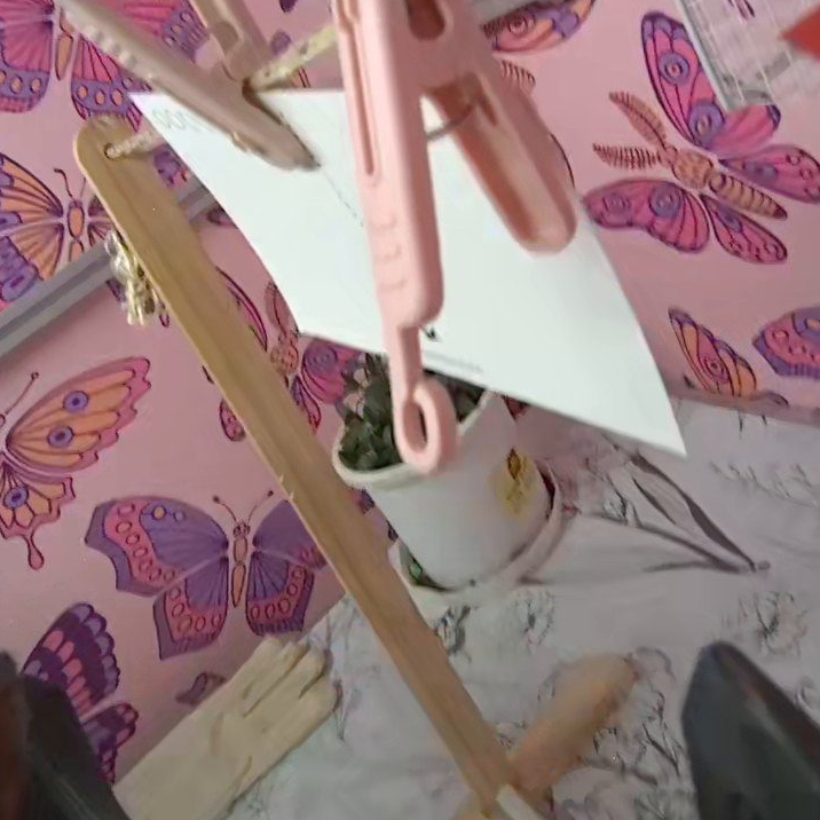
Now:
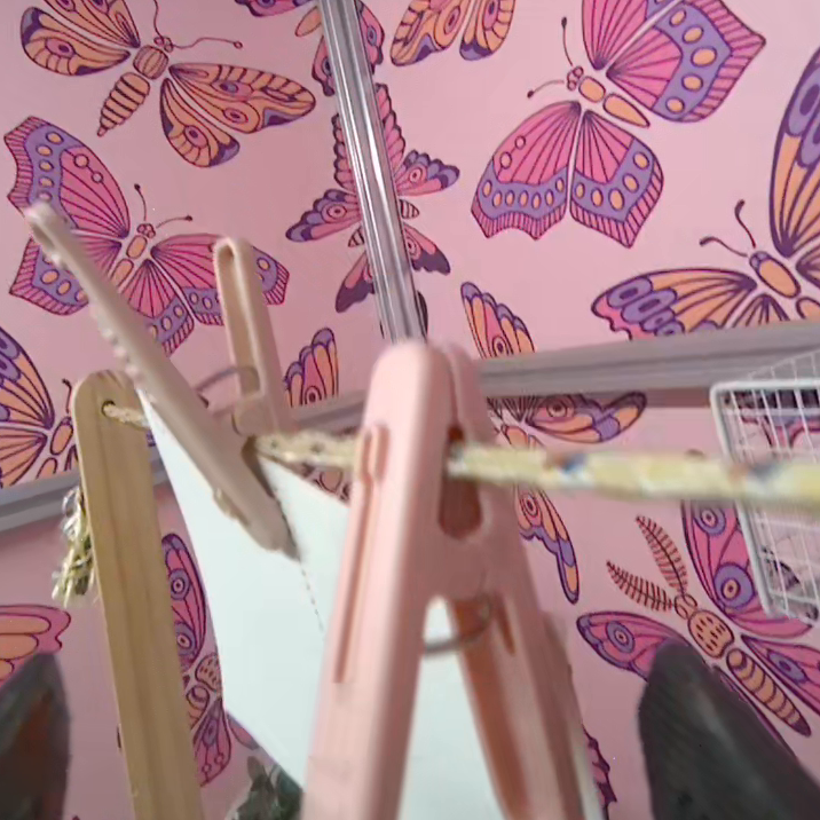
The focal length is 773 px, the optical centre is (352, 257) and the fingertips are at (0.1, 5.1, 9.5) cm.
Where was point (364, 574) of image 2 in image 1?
[362, 101]
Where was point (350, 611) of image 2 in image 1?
[365, 128]
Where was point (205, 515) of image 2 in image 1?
[229, 164]
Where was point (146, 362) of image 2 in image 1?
[134, 46]
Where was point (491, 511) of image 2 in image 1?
[451, 14]
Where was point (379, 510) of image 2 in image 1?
[363, 39]
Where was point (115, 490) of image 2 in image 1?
[148, 220]
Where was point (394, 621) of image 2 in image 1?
[391, 121]
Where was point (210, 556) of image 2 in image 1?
[245, 201]
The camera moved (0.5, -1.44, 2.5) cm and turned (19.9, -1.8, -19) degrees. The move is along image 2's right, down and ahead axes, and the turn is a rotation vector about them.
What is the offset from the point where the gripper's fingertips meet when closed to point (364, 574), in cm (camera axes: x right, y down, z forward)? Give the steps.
In image 1: (362, 101)
Lens distortion: small, but non-square pixels can throw off triangulation
Estimated depth ≈ 8.6 cm
Right of the camera ≈ 0.1 cm
Down from the camera ≈ 3.3 cm
Offset = (right, down, depth) − fingertips = (0.1, 3.3, 8.6) − (0.1, 5.1, 9.5) = (0.0, -1.8, -0.9) cm
Between the fingers? no
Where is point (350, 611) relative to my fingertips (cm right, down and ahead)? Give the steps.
In image 1: (365, 128)
Lens distortion: small, but non-square pixels can throw off triangulation
Estimated depth ≈ 8.7 cm
Right of the camera ≈ 0.0 cm
Down from the camera ≈ 3.7 cm
Offset = (right, down, depth) − fingertips = (0.0, 3.7, 8.7) − (0.1, 5.1, 9.5) = (-0.1, -1.4, -0.8) cm
Between the fingers? maybe
